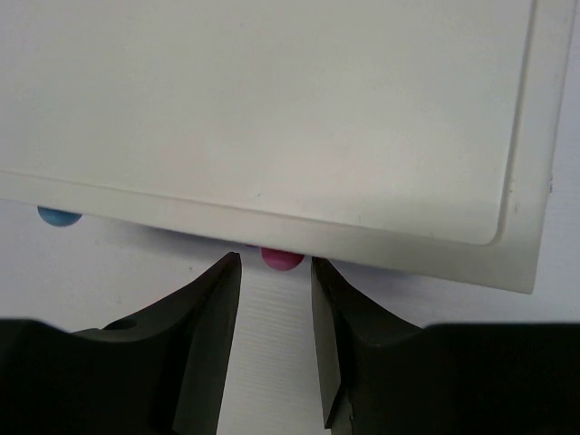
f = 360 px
Which of the two, the spot at pixel (x=518, y=244) or the spot at pixel (x=77, y=40), is further from the camera? Tell me briefly.
Probably the spot at pixel (x=77, y=40).

The spot at pixel (x=220, y=320) and the spot at pixel (x=260, y=380): which of them is farther from the lens? Tell me briefly.
It would be the spot at pixel (x=260, y=380).

Is the spot at pixel (x=388, y=42) more in the foreground than the spot at pixel (x=236, y=388)? (Y/N)
Y

Distance of the spot at pixel (x=220, y=320) relative to the spot at pixel (x=236, y=388) (inches)? Tell me briefly.
approx 7 inches

What distance separates the spot at pixel (x=77, y=40) from the spot at pixel (x=388, y=42) (inches)? Tell me briefly.
Looks like 4 inches.

Tell me if the spot at pixel (x=164, y=213) is nearer to the camera than 2 inches. (Y/N)
N

How much is the distance from the spot at pixel (x=164, y=213) to the spot at pixel (x=518, y=244) (inches)? Tell me briefly.
That's roughly 4 inches.

